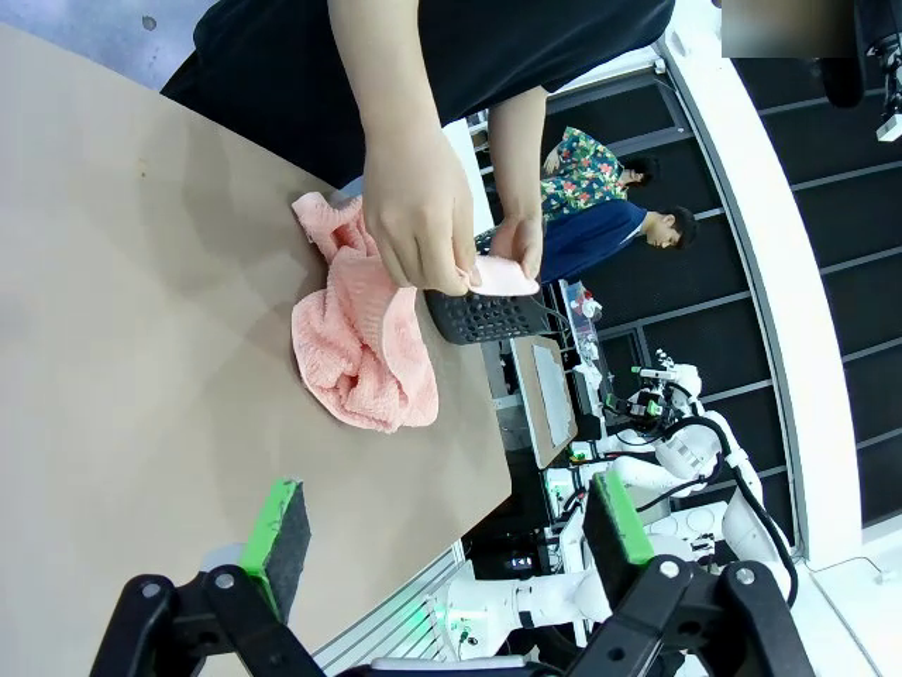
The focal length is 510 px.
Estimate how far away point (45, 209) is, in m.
0.298
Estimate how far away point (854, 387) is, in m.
3.596
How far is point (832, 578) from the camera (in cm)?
324.1
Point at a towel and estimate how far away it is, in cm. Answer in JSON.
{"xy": [369, 332], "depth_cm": 63.4}
